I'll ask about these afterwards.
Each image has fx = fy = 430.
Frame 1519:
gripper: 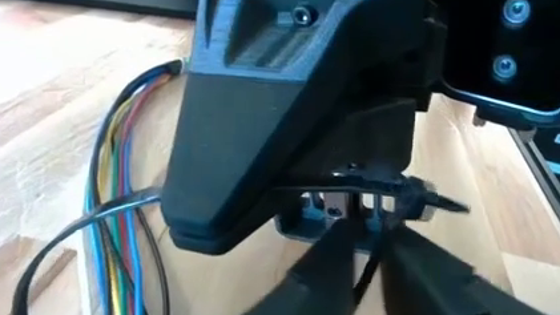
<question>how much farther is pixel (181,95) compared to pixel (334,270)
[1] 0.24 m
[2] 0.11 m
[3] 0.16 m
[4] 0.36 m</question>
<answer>1</answer>
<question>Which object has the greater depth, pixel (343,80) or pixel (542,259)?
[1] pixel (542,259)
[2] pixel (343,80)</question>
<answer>1</answer>
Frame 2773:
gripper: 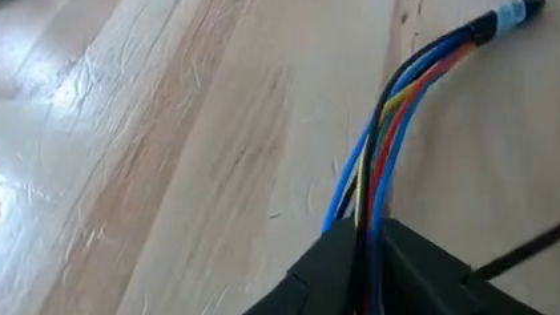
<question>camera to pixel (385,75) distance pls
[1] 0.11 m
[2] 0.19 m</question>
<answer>2</answer>
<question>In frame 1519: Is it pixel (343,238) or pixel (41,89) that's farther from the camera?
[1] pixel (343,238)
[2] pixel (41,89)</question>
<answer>2</answer>
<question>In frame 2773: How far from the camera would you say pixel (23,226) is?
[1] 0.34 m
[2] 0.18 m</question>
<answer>2</answer>
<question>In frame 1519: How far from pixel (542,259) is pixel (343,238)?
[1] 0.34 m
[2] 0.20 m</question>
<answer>2</answer>
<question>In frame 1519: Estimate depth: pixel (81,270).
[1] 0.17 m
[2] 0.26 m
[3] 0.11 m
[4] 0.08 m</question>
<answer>1</answer>
